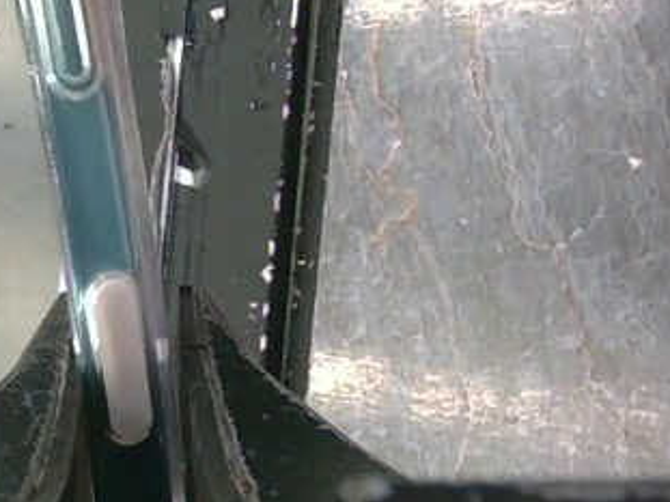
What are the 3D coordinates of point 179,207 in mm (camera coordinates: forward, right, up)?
(452, -77, 21)

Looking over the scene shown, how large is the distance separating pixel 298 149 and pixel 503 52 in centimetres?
9.8

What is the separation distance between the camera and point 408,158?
40.4cm

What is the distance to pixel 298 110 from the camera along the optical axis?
42.7 centimetres

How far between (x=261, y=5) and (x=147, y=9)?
0.07 metres

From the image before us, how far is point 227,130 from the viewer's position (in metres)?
0.44

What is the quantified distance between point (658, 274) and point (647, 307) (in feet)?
0.04

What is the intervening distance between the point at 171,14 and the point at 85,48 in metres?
0.38

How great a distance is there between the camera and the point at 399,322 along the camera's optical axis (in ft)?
1.33

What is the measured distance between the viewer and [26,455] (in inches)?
3.20

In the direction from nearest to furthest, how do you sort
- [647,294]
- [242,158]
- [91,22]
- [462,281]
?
[91,22]
[647,294]
[462,281]
[242,158]

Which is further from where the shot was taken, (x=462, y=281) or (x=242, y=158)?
(x=242, y=158)

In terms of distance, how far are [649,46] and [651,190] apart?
5.3 centimetres

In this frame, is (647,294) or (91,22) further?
(647,294)

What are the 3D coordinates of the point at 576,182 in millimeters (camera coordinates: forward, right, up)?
(376, 89, 27)

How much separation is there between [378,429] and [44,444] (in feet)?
1.09

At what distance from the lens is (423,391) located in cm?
40.0

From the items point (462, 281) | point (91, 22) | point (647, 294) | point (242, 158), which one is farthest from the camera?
point (242, 158)

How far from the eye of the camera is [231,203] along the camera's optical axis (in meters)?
0.44

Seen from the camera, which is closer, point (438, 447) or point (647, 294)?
point (647, 294)

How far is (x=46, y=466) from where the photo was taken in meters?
0.08

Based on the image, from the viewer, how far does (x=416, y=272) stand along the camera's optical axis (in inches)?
15.82

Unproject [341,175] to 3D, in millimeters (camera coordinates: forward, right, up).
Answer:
(417, 1, 34)
